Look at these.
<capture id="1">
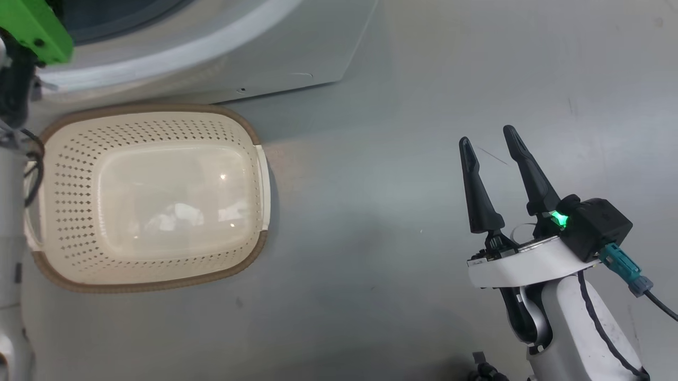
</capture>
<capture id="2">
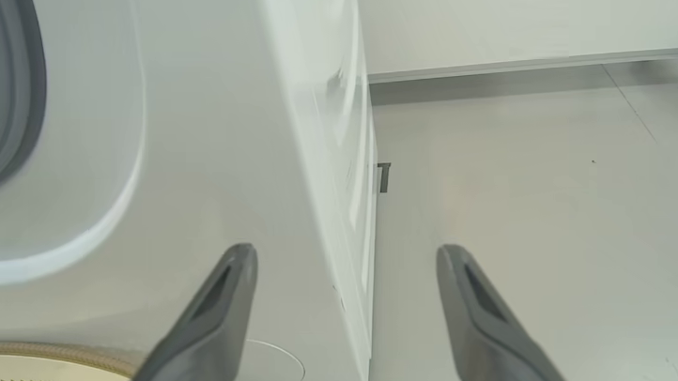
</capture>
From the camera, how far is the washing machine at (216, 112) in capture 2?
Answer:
The image puts the washing machine at (216, 112) in capture 2 at a depth of 9.3 inches.
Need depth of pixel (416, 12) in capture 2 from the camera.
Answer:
Measured from the camera, pixel (416, 12) in capture 2 is 29.7 inches away.
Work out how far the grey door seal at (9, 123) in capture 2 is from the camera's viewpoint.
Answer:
The camera is separated from the grey door seal at (9, 123) in capture 2 by 10.4 inches.
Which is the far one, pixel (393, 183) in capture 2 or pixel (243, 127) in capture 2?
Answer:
As for pixel (393, 183) in capture 2 and pixel (243, 127) in capture 2, the farther away is pixel (393, 183) in capture 2.
